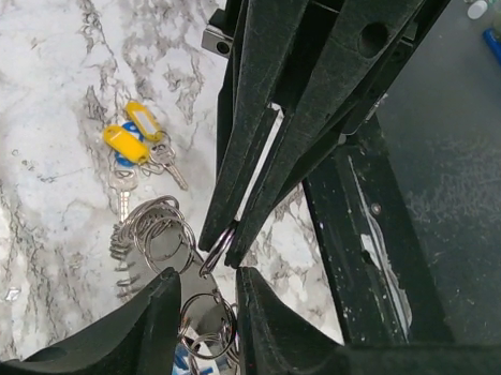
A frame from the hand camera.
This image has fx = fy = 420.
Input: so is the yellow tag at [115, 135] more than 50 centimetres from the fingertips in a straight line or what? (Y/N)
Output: N
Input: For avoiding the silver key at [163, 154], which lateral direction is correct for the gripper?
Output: right
